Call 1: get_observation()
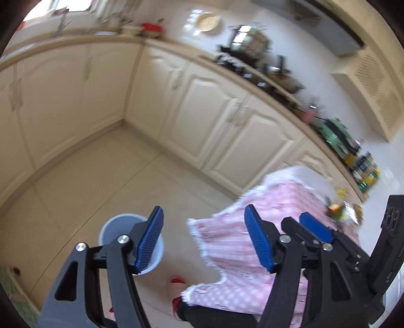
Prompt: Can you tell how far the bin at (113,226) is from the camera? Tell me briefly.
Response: It's 52 cm away.

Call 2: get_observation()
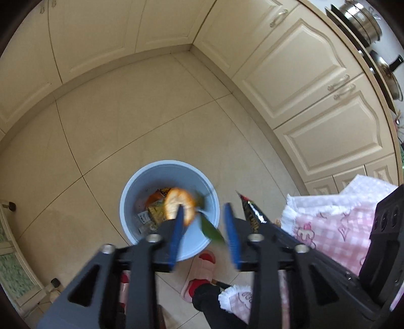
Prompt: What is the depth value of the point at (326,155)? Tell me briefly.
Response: 65 cm or so.

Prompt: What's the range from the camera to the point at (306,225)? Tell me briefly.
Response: The depth is 22 cm.

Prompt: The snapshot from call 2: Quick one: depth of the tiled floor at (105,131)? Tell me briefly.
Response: 56 cm.

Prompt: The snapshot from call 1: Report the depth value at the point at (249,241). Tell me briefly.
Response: About 30 cm.

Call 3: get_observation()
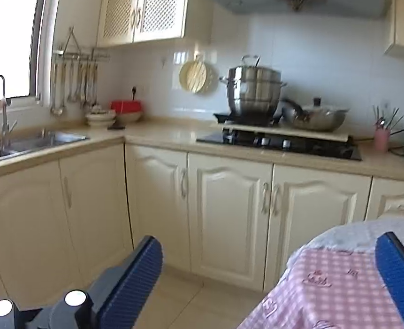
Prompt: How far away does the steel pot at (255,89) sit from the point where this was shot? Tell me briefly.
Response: The camera is 137 cm from the steel pot at (255,89).

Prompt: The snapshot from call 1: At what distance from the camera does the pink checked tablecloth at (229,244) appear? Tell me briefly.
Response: Its depth is about 35 cm.

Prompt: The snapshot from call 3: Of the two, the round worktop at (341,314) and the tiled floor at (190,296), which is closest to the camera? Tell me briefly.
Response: That would be the round worktop.

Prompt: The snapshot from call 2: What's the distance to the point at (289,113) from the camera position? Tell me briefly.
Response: It's about 71 cm away.

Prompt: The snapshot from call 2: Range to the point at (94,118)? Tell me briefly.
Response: 55 cm.

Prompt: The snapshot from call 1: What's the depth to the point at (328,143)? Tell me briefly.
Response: Depth: 81 cm.

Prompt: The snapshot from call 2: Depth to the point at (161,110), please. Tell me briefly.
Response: Roughly 69 cm.

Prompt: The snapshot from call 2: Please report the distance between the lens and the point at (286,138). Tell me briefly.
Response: Roughly 81 cm from the viewpoint.

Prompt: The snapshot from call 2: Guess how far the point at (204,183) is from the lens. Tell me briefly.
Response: 41 cm.

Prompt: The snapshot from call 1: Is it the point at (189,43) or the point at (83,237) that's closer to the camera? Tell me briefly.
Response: The closer one is the point at (83,237).

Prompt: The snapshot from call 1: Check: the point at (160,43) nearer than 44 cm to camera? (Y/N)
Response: N

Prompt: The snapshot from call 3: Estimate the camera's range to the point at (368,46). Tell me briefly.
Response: The point at (368,46) sits about 133 cm away.

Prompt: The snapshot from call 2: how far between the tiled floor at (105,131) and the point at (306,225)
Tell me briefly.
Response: The distance is about 74 cm.

